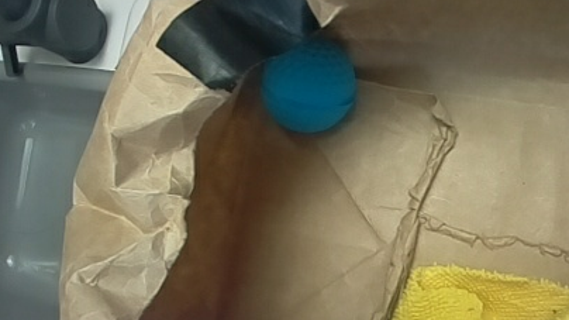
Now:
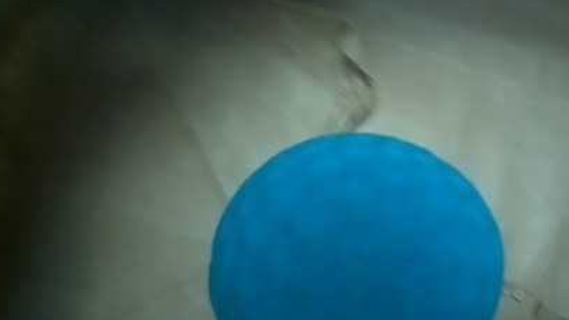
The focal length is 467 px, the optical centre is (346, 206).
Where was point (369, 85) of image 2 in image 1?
[451, 130]
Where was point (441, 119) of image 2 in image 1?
[505, 143]
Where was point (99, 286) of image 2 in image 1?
[291, 282]
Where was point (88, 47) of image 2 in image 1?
[266, 131]
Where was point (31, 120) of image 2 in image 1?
[238, 182]
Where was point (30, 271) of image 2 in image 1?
[247, 277]
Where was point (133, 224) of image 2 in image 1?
[308, 240]
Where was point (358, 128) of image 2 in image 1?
[447, 159]
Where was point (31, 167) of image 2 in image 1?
[241, 211]
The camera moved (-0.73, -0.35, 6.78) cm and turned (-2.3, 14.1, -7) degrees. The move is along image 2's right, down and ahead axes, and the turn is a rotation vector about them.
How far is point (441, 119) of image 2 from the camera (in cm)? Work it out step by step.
In image 1: (505, 143)
Lens distortion: small
Corrected for the turn = (505, 143) rotated by (2.3, -14.1, 7) degrees = (392, 140)
Disparity in x = 392 - 441 = -49 px
Pixels from centre = 392 - 346 = 46 px
Depth = (focal length × move right - pixels from centre × move ahead) / disparity = (467 × (-0.73) - 46 × 6.78) / (-49) = (-340.91 - 311.88) / (-49) = -652.79 / (-49) = 13.3 cm
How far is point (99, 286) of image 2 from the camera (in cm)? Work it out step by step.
In image 1: (291, 282)
Lens distortion: too large to triangulate
Estimated depth ≈ 13.4 cm
